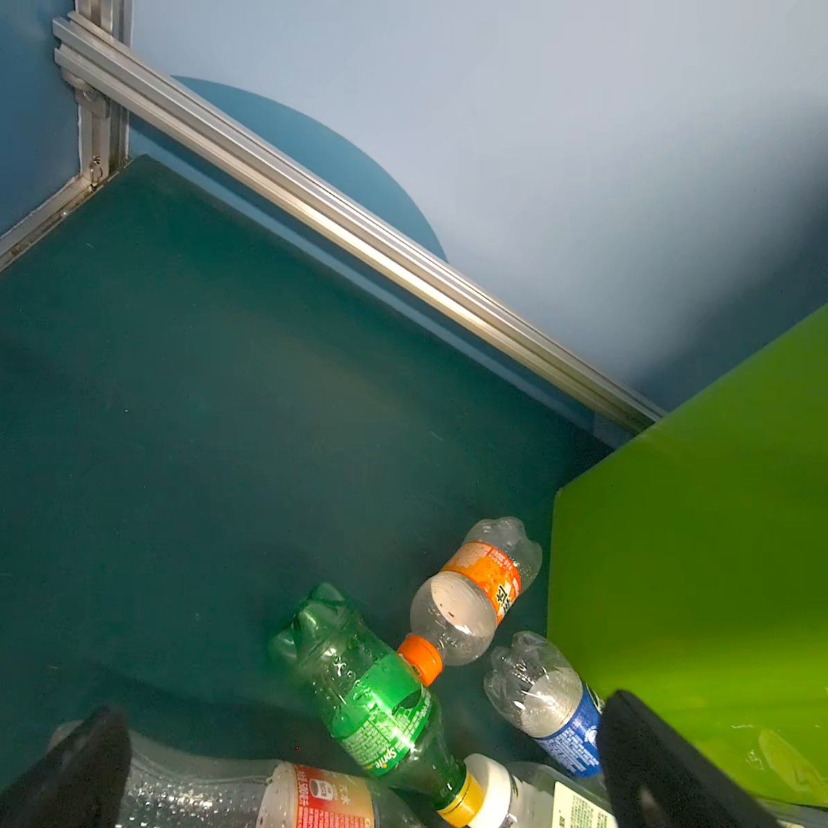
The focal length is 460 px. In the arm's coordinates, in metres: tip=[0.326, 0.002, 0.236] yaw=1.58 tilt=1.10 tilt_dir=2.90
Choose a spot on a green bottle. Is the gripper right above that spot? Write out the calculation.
Green bottle: pixel (370, 702)
Spot straight below the gripper: (182, 755)
Error right in the picture ~ 0.096 m
Error up in the picture ~ 0.023 m
Picture right, in the arm's axes = (cos(yaw), sin(yaw)) = (cos(1.58), sin(1.58)) = (-0.009, 1.000)
Picture up, in the arm's axes = (-sin(yaw), cos(yaw)) = (-1.000, -0.009)
Move = error right * picture right + error up * picture up = 0.096 * (-0.009, 1.000) + 0.023 * (-1.000, -0.009) = (-0.024, 0.096) m
New position = tip + move = (0.326, 0.002) + (-0.024, 0.096) = (0.302, 0.098) m
Length of the move = sqrt((-0.024)**2 + 0.096**2) = 0.099 m
Lined up (within 0.02 m)? 0.099 >= 0.02, so no
